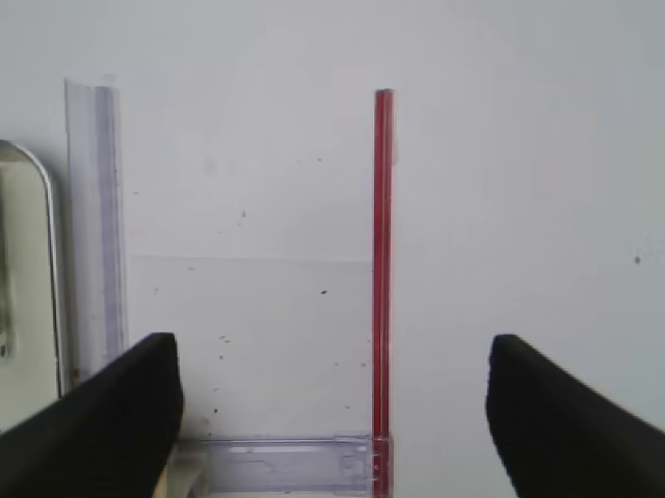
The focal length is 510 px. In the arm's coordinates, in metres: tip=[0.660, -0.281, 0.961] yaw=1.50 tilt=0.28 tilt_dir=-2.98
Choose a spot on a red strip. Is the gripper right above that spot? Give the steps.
Red strip: at (383, 260)
Where the gripper would land: (353, 255)
Offset right in the image ≈ 0.018 m
Offset up in the image ≈ -0.003 m
Image right, in the arm's axes = (cos(yaw), sin(yaw)) = (cos(1.50), sin(1.50)) = (0.071, 0.997)
Image up, in the arm's axes = (-sin(yaw), cos(yaw)) = (-0.997, 0.071)
Move = offset right * image right + offset up * image up = 0.018 * (0.071, 0.997) + (-0.003) * (-0.997, 0.071) = (0.004, 0.018) m
Target = tip + move = (0.660, -0.281) + (0.004, 0.018) = (0.664, -0.263) m
Length of the move = sqrt(0.004^2 + 0.018^2) = 0.018 m
Lined up (within 0.02 m)? 0.018 < 0.02, so yes
